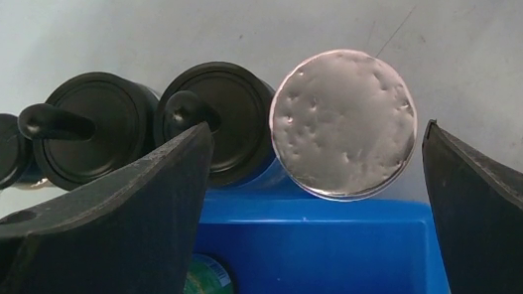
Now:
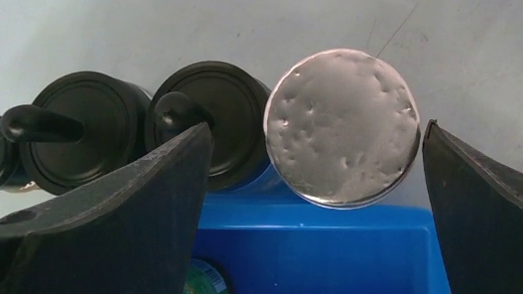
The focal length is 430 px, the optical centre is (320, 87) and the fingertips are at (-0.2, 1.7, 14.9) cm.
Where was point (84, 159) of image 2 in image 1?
[95, 156]
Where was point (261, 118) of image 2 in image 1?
[266, 115]
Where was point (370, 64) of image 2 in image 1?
[370, 63]
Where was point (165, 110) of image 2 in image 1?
[175, 108]
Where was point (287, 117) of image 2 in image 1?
[291, 114]
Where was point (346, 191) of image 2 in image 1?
[348, 183]
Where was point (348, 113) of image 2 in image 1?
[349, 111]
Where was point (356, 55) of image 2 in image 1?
[357, 55]
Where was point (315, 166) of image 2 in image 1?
[318, 160]
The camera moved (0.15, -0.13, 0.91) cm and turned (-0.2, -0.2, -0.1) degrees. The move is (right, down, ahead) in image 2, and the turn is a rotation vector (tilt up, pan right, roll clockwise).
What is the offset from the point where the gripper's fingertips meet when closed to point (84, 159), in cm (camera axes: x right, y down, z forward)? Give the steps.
In image 1: (95, 156)
Lens distortion: small
Corrected for the turn = (95, 156) rotated by (0.2, 0.2, 0.1) degrees = (97, 154)
Parallax in x = 97 - 84 = 13 px
Pixels from centre = 97 - 320 = -223 px
Depth = (focal length * move right - pixels from centre * move ahead) / parallax = (430 * 0.15 - (-223) * 0.91) / 13 = (64.5 - (-202.93)) / 13 = 267.43 / 13 = 20.6 cm
Right of the camera = (x - centre x) * depth / focal length = (84 - 320) * 20.6 / 430 = -11.3 cm
Down from the camera = (y - centre y) * depth / focal length = (159 - 87) * 20.6 / 430 = 3.4 cm
From the fingertips = (right, down, depth) - fingertips = (-11.3, 3.4, 20.6) - (-0.2, 1.7, 14.9) = (-11.1, 1.7, 5.7) cm
Would closing now pinch that exact spot? no
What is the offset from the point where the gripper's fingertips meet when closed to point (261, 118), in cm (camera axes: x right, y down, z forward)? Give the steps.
In image 1: (266, 115)
Lens distortion: small
Corrected for the turn = (266, 115) rotated by (0.2, 0.2, 0.1) degrees = (267, 113)
Parallax in x = 267 - 261 = 6 px, too small to triangulate
Depth by eye ~ 19.8 cm
Right of the camera = (x - centre x) * depth / focal length = (261 - 320) * 19.8 / 430 = -2.7 cm
Down from the camera = (y - centre y) * depth / focal length = (118 - 87) * 19.8 / 430 = 1.4 cm
From the fingertips = (right, down, depth) - fingertips = (-2.7, 1.4, 19.8) - (-0.2, 1.7, 14.9) = (-2.5, -0.3, 4.9) cm
Would closing now pinch that exact spot? no
